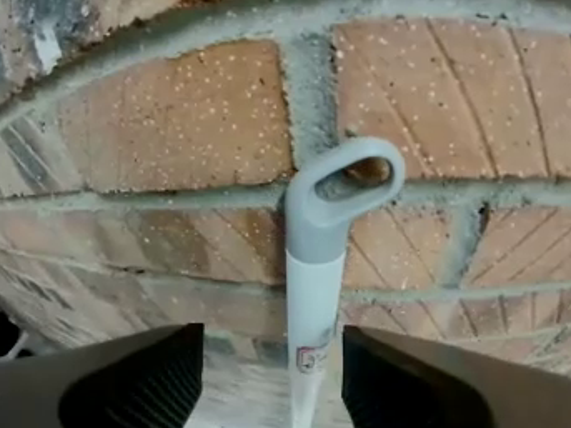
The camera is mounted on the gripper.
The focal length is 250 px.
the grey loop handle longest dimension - 2 inches
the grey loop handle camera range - 3 inches
